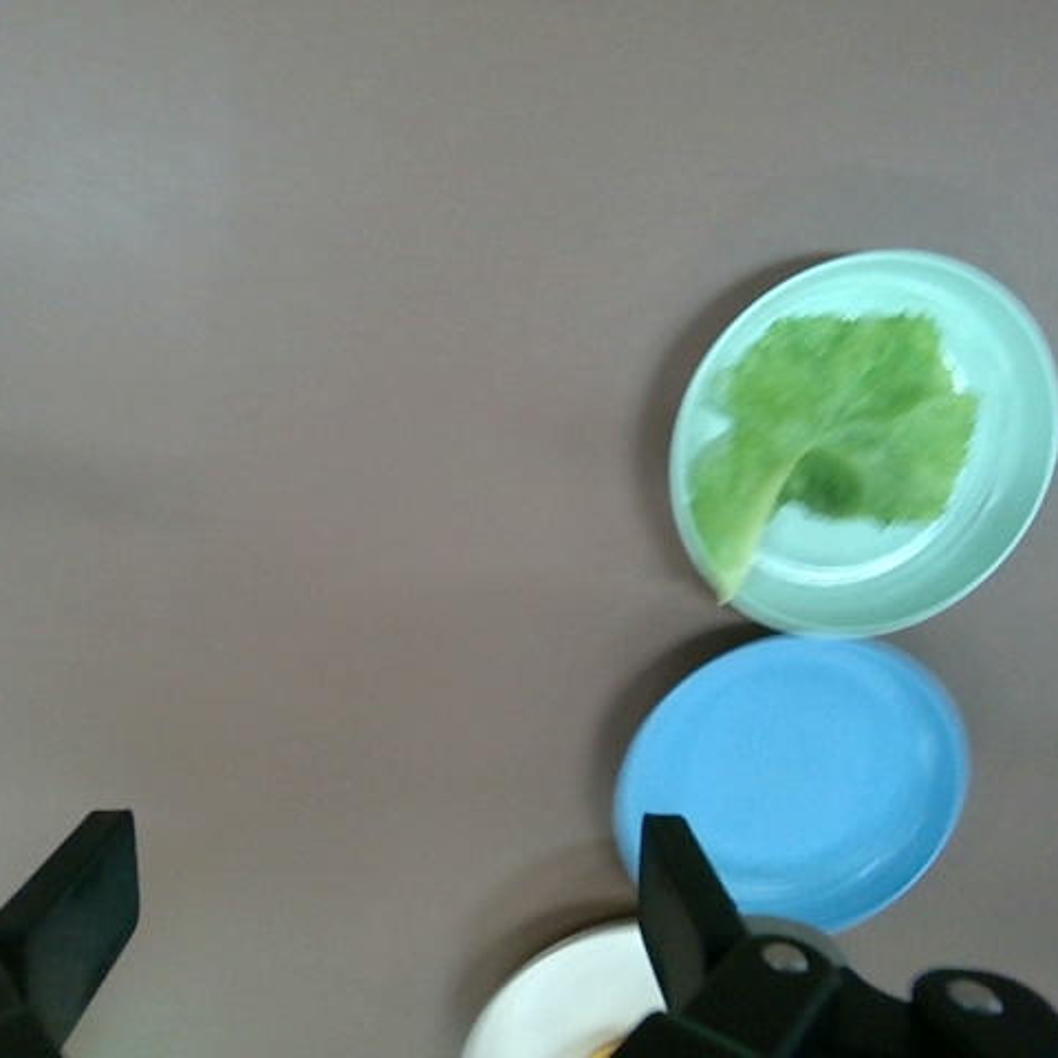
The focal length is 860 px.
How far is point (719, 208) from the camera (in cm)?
42.9
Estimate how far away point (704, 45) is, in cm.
40.9
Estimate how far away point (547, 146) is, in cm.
42.0
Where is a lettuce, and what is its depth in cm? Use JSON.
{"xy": [854, 424], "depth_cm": 43.5}
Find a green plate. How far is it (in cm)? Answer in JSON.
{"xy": [838, 578], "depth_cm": 46.5}
